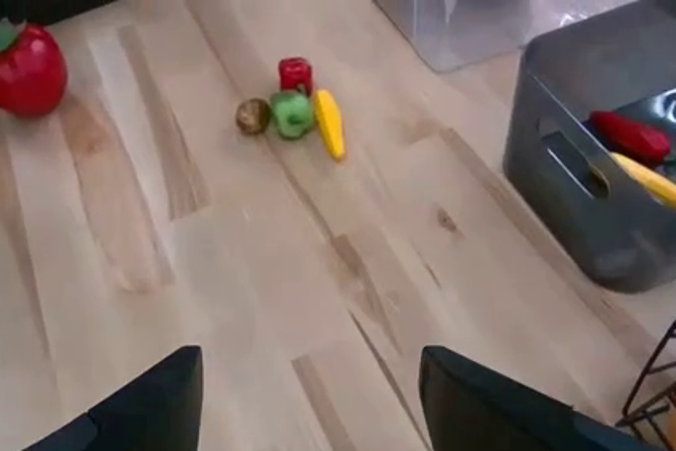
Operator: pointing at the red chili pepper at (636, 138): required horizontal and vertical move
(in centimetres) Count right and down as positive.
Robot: [+21.8, -2.8]
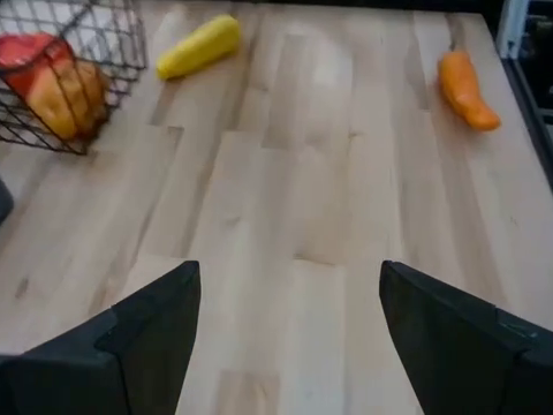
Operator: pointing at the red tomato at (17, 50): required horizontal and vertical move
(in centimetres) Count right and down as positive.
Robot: [-26.6, -8.2]
